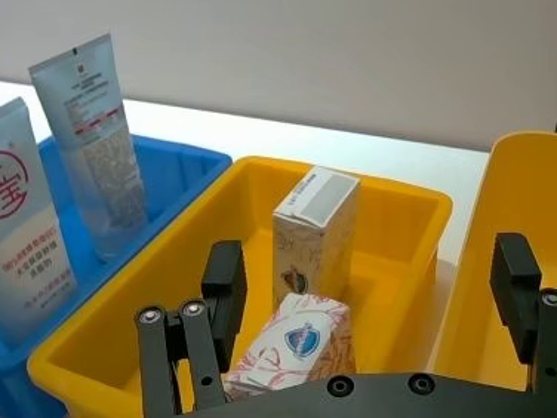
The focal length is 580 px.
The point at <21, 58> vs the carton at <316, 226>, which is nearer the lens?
The carton at <316, 226>
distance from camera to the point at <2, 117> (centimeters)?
32.2 cm
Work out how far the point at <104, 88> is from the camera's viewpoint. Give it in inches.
16.0 in
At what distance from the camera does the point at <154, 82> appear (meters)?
0.729 m
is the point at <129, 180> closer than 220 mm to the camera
No
